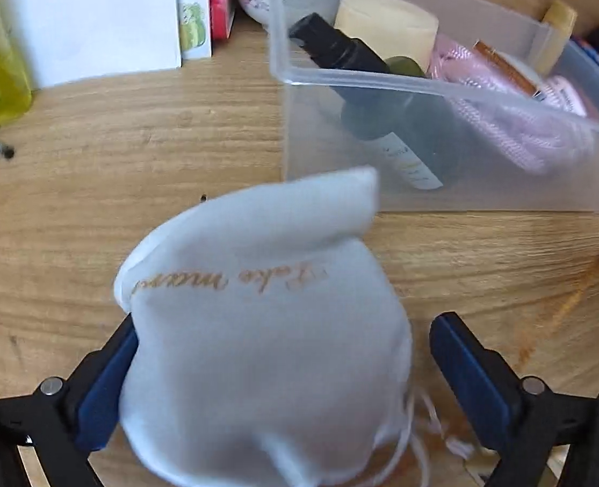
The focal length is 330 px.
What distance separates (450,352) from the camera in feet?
0.310

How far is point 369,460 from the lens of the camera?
97 millimetres

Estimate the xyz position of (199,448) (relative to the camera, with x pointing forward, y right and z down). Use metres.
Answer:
(0.066, -0.024, 0.049)

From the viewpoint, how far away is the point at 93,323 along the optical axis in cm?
11.1

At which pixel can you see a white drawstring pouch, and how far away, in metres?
[262,348], 0.080 metres

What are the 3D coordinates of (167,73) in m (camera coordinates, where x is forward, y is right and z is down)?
(0.200, -0.094, -0.120)

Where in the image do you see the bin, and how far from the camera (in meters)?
(483, 176), 0.132 meters

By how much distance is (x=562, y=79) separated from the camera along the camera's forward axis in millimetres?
139

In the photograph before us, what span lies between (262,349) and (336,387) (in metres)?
0.021

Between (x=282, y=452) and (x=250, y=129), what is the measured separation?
156 mm

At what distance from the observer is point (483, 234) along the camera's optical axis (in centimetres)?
15.2

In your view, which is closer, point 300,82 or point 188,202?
point 300,82

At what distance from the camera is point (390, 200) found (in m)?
0.145

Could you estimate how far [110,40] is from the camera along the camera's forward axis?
0.173 m

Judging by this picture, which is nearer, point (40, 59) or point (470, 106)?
point (470, 106)

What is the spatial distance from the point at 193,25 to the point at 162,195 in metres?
0.135

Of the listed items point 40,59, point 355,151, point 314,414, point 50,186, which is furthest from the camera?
point 40,59

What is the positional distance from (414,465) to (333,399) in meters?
0.056

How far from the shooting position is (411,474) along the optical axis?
0.094 m
